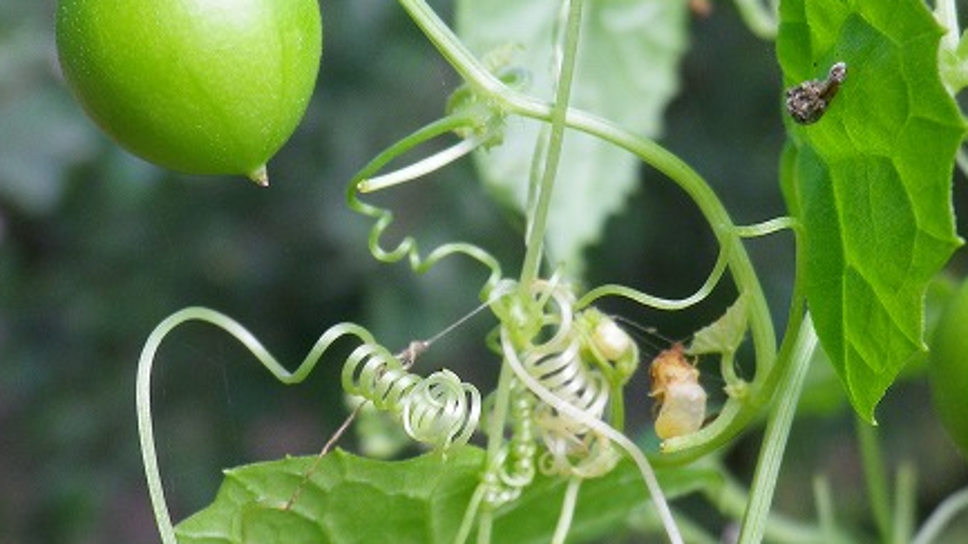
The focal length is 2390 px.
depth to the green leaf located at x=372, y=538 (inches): 5.3
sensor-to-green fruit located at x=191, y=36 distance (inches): 4.6
